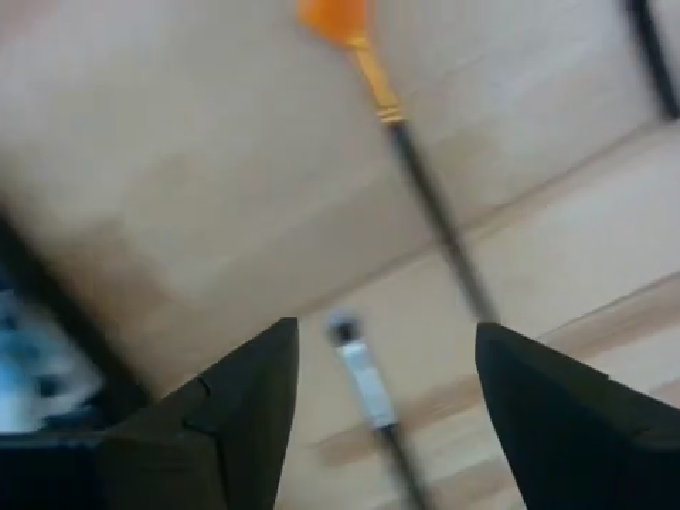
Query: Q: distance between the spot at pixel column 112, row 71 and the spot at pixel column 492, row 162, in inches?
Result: approximately 5.3 inches
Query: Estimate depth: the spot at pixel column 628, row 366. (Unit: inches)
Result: approximately 7.1 inches
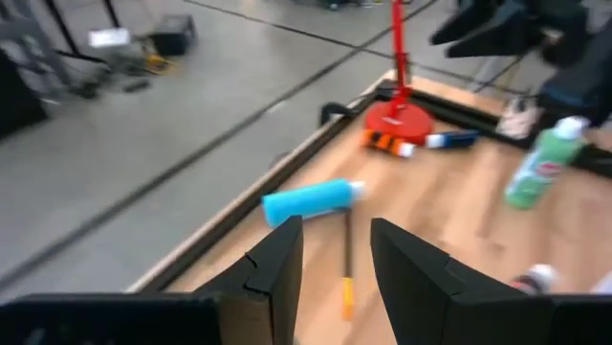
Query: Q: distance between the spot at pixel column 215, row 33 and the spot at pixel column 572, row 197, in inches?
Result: approximately 135.6 inches
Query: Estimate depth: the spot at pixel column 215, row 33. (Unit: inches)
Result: approximately 128.4 inches
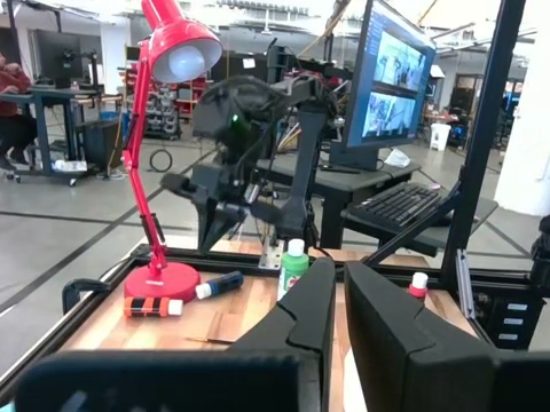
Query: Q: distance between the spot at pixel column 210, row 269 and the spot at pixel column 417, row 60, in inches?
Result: approximately 31.5 inches
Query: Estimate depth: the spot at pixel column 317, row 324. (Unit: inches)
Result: approximately 2.6 inches
